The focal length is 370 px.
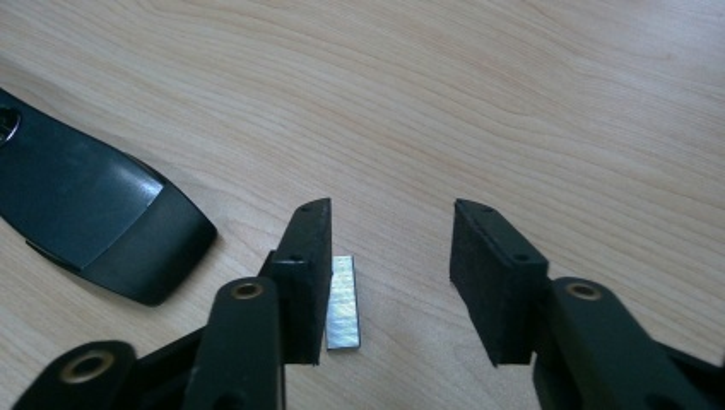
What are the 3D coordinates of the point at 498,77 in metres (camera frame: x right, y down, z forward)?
(0.077, -0.072, 0.210)

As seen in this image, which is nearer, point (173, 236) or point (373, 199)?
point (173, 236)

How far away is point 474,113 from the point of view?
0.198 metres

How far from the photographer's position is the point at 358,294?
15.1 centimetres

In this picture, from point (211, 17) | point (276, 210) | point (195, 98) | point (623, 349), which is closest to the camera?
point (623, 349)

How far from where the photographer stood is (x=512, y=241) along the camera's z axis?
3.12 inches

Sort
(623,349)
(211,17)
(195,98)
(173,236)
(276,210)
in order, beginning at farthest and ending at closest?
(211,17) > (195,98) > (276,210) > (173,236) > (623,349)

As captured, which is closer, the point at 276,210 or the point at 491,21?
the point at 276,210

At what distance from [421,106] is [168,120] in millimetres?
130

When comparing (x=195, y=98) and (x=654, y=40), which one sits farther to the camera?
(x=654, y=40)

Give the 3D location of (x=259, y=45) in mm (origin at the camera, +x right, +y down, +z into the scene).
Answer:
(-59, -92, 213)

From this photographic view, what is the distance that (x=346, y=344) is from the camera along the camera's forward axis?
13.9cm

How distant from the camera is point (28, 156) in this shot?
156 millimetres

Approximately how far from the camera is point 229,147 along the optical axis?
0.181 metres

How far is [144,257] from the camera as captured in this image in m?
0.141

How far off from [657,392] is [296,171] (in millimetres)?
151

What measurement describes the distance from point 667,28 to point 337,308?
0.274 m

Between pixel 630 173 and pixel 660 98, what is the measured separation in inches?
2.45

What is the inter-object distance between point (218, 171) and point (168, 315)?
6.6 cm

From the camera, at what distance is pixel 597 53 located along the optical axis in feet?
0.735

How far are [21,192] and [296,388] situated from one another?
134mm

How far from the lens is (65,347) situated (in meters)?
0.137

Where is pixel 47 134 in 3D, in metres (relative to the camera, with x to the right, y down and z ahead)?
(-0.138, -0.031, 0.161)
